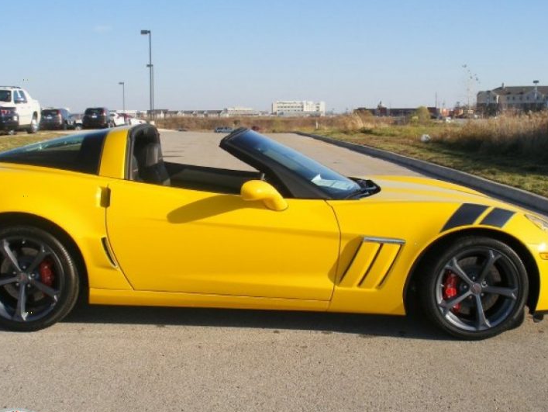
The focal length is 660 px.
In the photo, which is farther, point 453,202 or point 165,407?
point 453,202

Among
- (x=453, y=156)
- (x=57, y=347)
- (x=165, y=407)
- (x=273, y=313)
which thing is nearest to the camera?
(x=165, y=407)

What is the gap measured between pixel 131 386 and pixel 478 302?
2124 millimetres

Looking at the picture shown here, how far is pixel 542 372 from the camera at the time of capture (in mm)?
3742

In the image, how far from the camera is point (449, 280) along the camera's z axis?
4.12 meters

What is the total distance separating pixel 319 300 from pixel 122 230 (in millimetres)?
1276

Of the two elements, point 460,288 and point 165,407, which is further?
point 460,288

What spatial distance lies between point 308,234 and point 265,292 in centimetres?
44

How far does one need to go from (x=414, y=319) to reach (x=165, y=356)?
5.68ft

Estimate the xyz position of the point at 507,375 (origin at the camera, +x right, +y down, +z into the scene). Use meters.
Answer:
(1.26, 0.92, 3.67)

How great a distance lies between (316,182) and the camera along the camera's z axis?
14.3 feet

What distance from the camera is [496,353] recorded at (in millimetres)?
3986

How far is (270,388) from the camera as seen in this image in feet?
11.2

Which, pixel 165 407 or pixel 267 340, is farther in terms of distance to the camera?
pixel 267 340

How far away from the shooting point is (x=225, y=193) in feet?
13.7

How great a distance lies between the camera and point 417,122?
140 ft

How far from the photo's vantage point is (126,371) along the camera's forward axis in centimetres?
356

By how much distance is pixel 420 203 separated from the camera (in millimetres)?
4189

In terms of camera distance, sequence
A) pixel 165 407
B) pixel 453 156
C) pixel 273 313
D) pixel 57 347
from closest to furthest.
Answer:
1. pixel 165 407
2. pixel 57 347
3. pixel 273 313
4. pixel 453 156

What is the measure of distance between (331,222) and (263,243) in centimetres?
43

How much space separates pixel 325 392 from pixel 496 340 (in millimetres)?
1381

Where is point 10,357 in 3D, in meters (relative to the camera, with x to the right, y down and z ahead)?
(-1.49, 0.86, 3.70)

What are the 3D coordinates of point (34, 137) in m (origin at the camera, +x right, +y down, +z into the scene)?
(-8.03, -2.29, 21.88)
